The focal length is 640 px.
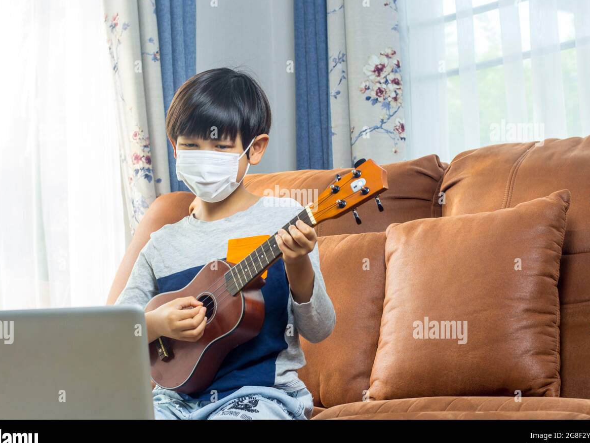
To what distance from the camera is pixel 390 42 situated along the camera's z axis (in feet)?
7.16

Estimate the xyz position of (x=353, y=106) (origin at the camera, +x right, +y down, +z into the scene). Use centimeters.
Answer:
(20, -40, 221)

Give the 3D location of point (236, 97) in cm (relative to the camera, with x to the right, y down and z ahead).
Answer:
(-11, -23, 116)

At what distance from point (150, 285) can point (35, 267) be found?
87cm

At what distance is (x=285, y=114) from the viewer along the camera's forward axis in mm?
2459

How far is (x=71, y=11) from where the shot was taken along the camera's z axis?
202 centimetres

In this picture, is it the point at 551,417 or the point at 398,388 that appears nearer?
the point at 551,417

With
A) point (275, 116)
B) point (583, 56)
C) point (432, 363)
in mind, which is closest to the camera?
point (432, 363)

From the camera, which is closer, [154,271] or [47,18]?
[154,271]

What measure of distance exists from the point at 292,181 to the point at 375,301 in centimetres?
48

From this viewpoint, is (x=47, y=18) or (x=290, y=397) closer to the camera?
(x=290, y=397)

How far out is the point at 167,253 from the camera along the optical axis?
3.84 ft

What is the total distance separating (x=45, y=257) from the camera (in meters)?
1.91

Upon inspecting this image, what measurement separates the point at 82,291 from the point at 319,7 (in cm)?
132

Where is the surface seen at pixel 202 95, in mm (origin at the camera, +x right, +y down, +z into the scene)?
(-166, -228, 1155)

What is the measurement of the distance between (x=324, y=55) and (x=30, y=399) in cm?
197

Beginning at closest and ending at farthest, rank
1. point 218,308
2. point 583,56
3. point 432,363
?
1. point 218,308
2. point 432,363
3. point 583,56

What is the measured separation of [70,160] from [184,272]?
104 cm

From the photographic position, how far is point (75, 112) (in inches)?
78.7

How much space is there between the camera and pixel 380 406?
3.23ft

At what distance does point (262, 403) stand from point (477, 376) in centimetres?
41

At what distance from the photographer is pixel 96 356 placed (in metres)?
0.57

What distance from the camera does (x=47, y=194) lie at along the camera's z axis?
1.92 metres
